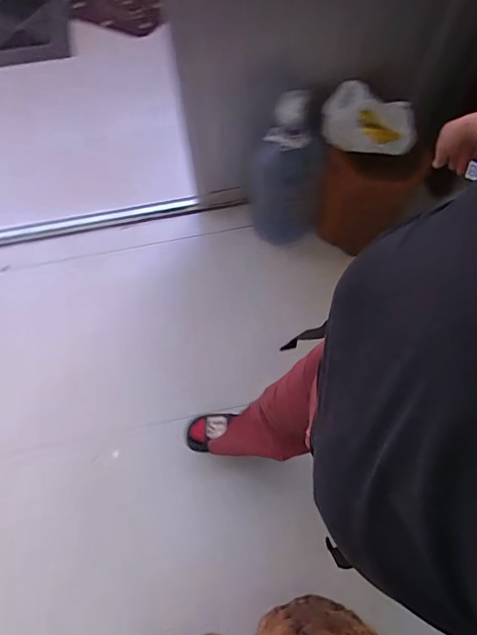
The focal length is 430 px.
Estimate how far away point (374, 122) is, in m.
1.065
